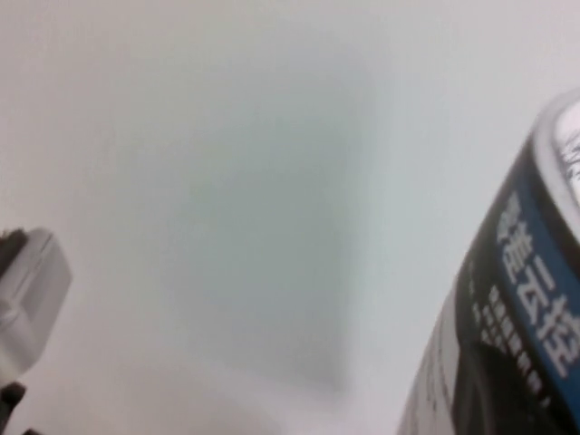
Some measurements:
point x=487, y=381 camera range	9.3 cm
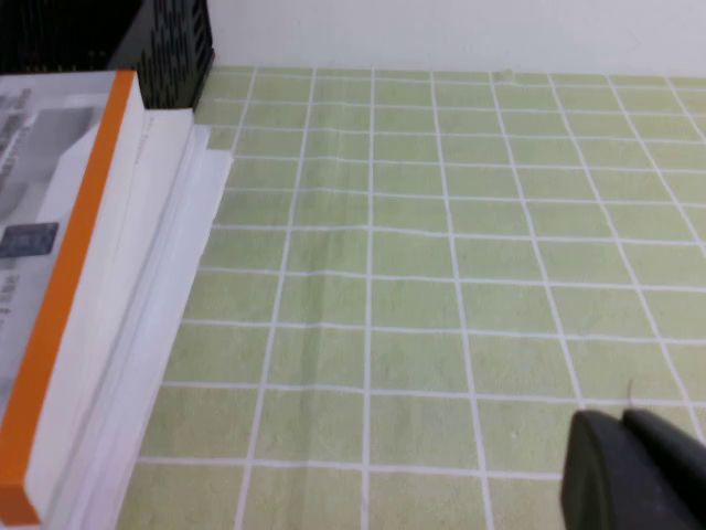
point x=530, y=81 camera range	47.2 cm
